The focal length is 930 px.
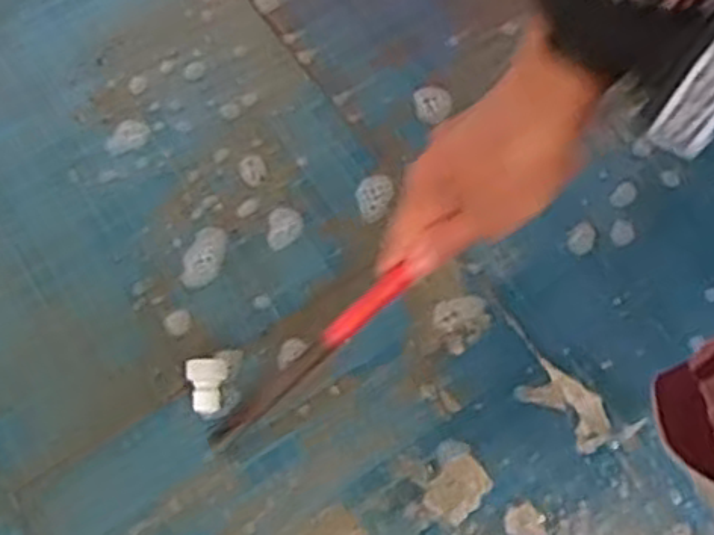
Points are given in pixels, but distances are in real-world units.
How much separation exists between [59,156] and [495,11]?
305 mm

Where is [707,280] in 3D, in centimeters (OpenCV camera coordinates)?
(21.1, 0.8, 57.2)

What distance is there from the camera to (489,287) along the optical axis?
56.9cm

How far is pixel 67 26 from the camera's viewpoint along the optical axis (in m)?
0.625

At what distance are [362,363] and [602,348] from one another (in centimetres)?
14.2

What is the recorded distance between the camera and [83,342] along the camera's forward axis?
551 mm

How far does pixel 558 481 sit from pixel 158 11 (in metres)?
0.399

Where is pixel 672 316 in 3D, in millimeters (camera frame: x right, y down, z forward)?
(187, 29, 561)

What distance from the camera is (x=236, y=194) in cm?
58.6

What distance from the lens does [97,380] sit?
0.543 m

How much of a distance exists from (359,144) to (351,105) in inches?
1.18

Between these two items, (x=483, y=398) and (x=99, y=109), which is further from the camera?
(x=99, y=109)

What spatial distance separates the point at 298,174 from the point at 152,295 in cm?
11.9

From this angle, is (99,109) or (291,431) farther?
(99,109)

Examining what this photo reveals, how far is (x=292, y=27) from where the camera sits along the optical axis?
63.1 cm

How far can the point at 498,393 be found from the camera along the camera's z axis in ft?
1.791

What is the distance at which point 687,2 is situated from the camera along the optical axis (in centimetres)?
33.6

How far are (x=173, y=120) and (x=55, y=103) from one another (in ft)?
0.261

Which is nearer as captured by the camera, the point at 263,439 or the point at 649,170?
the point at 263,439

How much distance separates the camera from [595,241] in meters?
0.582

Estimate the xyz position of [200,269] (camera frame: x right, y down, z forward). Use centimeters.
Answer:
(-9.6, 0.1, 56.9)
